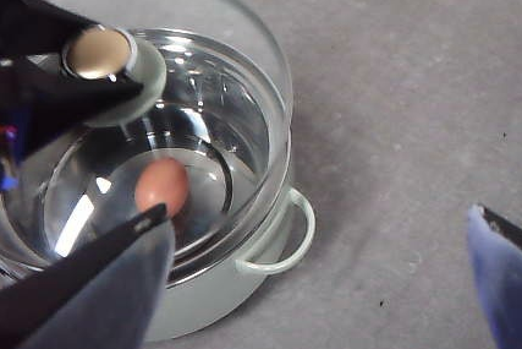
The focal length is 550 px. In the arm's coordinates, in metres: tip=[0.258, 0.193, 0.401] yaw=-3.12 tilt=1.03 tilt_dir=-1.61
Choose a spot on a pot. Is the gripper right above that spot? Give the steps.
Pot: at (215, 303)
Spot straight below the gripper: below the image
Gap right in the image ≈ -0.048 m
Gap up in the image ≈ 0.084 m
Image right, in the arm's axes = (cos(yaw), sin(yaw)) = (cos(-3.12), sin(-3.12)) = (-1.000, -0.022)
Image up, in the arm's axes = (-sin(yaw), cos(yaw)) = (0.022, -1.000)
Move = gap right * image right + gap up * image up = -0.048 * (-1.000, -0.022) + 0.084 * (0.022, -1.000) = (0.050, -0.083) m
Target = tip + move = (0.258, 0.193) + (0.050, -0.083) = (0.308, 0.110) m
Distance to move = sqrt(0.050^2 + (-0.083)^2) = 0.097 m
Lined up (within 0.02 m)? 0.097 >= 0.02, so no
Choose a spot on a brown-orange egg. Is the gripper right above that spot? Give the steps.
Brown-orange egg: at (163, 184)
Spot straight below the gripper: below the image
Gap right in the image ≈ -0.101 m
Gap up in the image ≈ 0.171 m
Image right, in the arm's axes = (cos(yaw), sin(yaw)) = (cos(-3.12), sin(-3.12)) = (-1.000, -0.022)
Image up, in the arm's axes = (-sin(yaw), cos(yaw)) = (0.022, -1.000)
Move = gap right * image right + gap up * image up = -0.101 * (-1.000, -0.022) + 0.171 * (0.022, -1.000) = (0.105, -0.169) m
Target = tip + move = (0.258, 0.193) + (0.105, -0.169) = (0.363, 0.024) m
Distance to move = sqrt(0.105^2 + (-0.169)^2) = 0.199 m
Lined up (within 0.02 m)? 0.199 >= 0.02, so no
